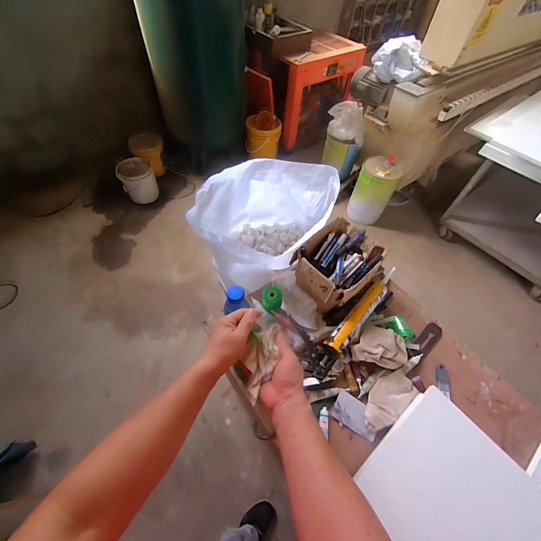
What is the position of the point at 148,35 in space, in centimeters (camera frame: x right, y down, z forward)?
(-80.6, -155.6, 174.9)

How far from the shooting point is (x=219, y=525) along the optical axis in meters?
1.157

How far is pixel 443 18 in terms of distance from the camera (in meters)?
1.591

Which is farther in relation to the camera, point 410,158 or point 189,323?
point 410,158

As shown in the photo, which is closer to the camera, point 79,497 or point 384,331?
point 79,497

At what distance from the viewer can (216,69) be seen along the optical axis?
201.0 cm

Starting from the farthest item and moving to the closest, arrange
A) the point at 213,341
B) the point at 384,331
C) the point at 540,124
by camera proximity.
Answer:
the point at 540,124 → the point at 384,331 → the point at 213,341

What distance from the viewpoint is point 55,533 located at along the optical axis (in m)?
0.265

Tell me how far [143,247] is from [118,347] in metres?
0.785

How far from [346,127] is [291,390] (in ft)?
7.647

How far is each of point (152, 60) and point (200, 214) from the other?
172.8cm

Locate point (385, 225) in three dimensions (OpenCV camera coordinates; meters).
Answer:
(1.006, -0.391, 2.314)

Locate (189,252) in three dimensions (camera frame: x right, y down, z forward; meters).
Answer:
(-0.606, -0.137, 1.977)

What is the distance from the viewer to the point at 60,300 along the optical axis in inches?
67.77

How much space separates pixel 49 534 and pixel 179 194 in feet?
8.464

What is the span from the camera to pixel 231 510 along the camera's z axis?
3.874 ft

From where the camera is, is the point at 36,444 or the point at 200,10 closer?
the point at 36,444

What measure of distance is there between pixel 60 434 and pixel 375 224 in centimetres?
251.3

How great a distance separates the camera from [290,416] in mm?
412

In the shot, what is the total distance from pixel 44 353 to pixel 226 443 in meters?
1.151

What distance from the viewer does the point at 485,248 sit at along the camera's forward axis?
81.60 inches

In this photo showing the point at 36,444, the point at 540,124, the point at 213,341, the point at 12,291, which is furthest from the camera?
the point at 12,291

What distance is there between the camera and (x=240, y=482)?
1233 mm
